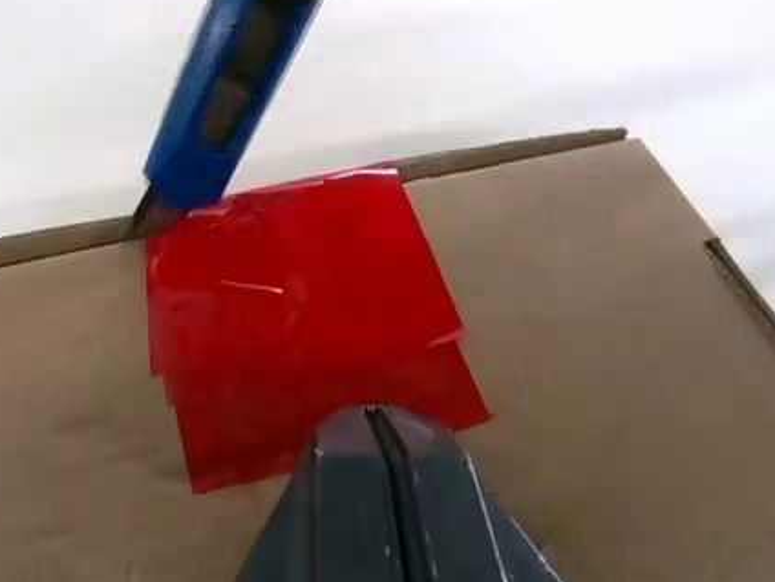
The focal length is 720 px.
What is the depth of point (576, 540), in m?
0.099
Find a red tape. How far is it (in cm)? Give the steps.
Location: (297, 321)
Endpoints: (151, 361), (445, 287)
Apparent size = √((445 − 151)² + (361 − 287)²) = 303 px
Physical size ≈ 5.0 cm
Depth = focal length × physical size ÷ apparent size = 720 × 5.0 ÷ 303 = 11.9 cm
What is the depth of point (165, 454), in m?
0.104
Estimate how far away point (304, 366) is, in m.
0.112
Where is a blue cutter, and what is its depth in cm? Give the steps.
Location: (236, 59)
Endpoints: (190, 48), (274, 91)
Apparent size = √((274 − 190)² + (91 − 48)²) = 94 px
Physical size ≈ 1.4 cm
Depth = focal length × physical size ÷ apparent size = 720 × 1.4 ÷ 94 = 10.7 cm
